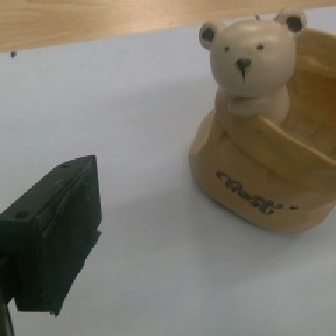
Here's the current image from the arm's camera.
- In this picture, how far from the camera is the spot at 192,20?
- about 11.4 inches
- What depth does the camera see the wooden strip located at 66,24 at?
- about 11.0 inches
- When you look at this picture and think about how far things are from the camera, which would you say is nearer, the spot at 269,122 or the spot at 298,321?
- the spot at 269,122
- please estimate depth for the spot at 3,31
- about 10.7 inches
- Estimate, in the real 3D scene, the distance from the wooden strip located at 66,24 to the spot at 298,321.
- about 11.4 inches
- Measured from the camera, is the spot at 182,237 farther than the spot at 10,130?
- no
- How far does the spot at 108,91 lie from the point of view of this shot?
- about 8.4 inches
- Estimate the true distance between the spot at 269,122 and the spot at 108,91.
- about 5.3 inches
